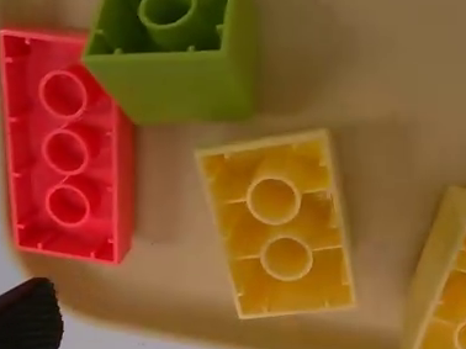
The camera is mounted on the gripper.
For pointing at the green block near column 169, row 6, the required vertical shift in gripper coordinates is up.
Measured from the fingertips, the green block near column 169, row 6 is 73 mm away.
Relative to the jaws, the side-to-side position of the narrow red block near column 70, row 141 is 64 mm left.
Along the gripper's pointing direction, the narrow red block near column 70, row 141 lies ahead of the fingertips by 52 mm.
